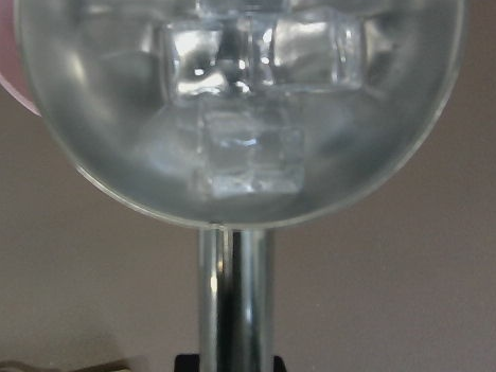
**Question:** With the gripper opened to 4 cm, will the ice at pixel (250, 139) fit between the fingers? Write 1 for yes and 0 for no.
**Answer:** 1

